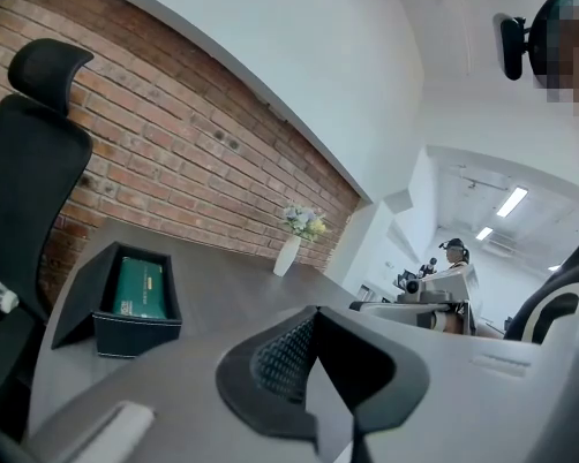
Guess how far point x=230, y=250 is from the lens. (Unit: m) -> 0.813 meters
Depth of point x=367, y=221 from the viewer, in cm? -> 120.0 centimeters
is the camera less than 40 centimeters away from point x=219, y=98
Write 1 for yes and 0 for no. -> 0
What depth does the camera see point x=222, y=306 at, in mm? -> 438 millimeters
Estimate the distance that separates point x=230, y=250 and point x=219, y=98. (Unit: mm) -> 638 millimeters
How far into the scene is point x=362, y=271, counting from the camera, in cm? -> 138.0 centimeters
